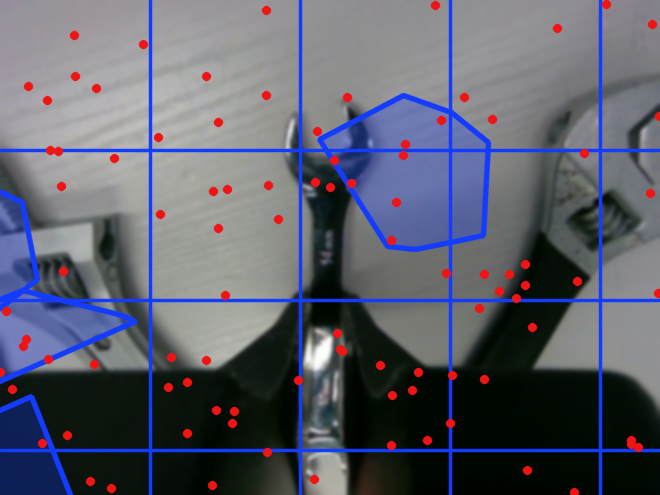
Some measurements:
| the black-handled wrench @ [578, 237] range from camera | 13.3 centimeters. |
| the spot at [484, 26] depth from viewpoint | 12.0 centimeters. |
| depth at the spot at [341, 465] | 17.2 centimeters. |
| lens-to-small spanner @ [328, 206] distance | 13.4 centimeters. |
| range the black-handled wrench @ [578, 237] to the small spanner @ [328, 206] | 8.3 centimeters. |
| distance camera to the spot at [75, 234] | 13.1 centimeters. |
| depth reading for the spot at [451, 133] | 12.9 centimeters. |
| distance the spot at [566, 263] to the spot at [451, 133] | 5.8 centimeters. |
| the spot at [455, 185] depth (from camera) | 13.4 centimeters. |
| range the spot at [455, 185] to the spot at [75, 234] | 12.5 centimeters. |
